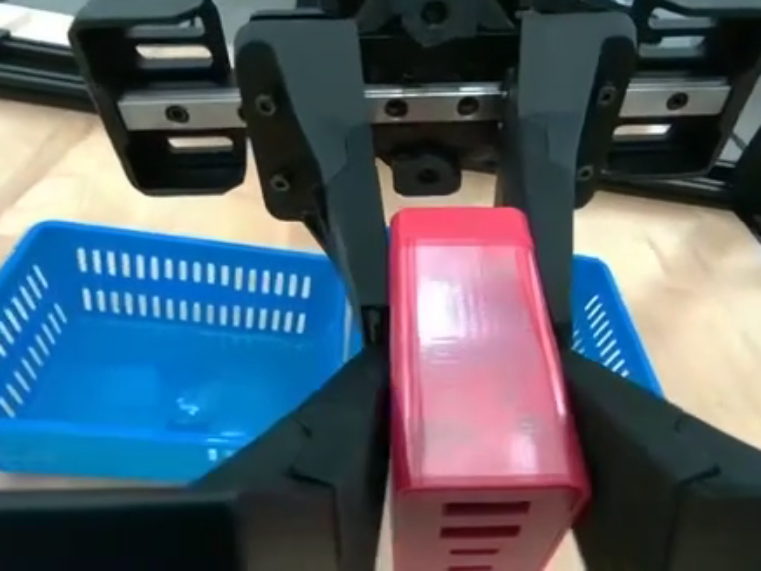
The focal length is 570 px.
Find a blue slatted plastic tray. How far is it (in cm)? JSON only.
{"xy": [72, 400], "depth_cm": 26.4}
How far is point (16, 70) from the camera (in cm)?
43.7
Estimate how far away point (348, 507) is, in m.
0.07
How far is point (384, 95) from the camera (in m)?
0.15
